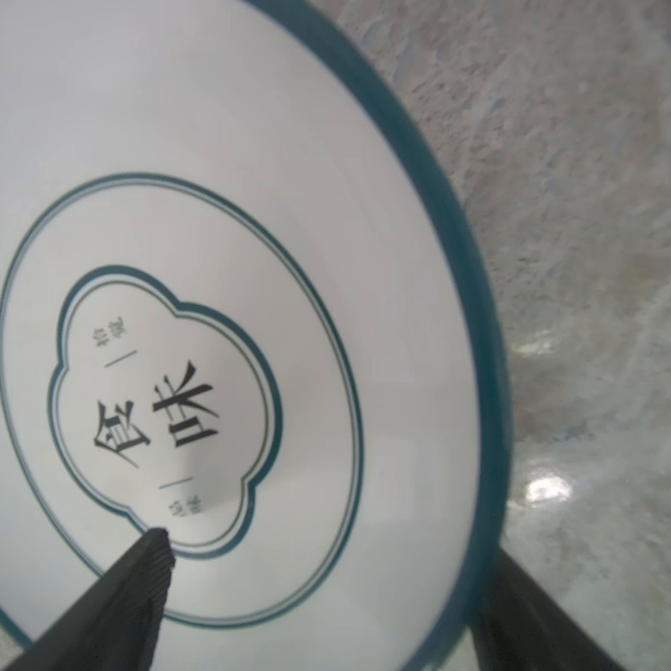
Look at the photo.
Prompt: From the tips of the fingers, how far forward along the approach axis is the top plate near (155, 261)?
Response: Around 34mm

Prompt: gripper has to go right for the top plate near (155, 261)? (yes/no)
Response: No

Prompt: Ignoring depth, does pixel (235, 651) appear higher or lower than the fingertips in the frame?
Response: Lower

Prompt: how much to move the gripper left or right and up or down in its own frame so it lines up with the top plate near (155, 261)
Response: 40mm left, 60mm up

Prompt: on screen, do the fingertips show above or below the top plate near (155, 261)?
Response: Below

